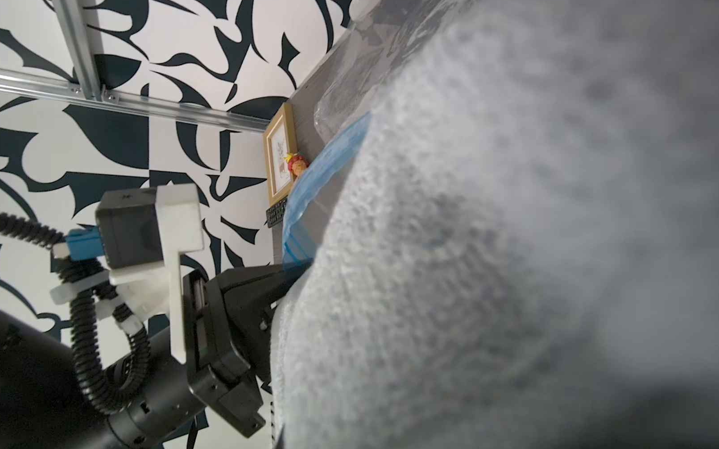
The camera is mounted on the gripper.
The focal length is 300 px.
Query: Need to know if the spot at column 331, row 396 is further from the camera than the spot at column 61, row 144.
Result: Nope.
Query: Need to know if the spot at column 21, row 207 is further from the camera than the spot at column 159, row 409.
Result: Yep.
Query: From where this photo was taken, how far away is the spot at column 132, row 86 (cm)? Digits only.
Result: 63.6
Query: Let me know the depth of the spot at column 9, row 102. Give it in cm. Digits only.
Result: 54.7
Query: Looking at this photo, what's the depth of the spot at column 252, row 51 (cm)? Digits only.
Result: 58.0
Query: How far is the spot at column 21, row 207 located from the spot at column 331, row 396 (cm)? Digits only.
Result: 83.3
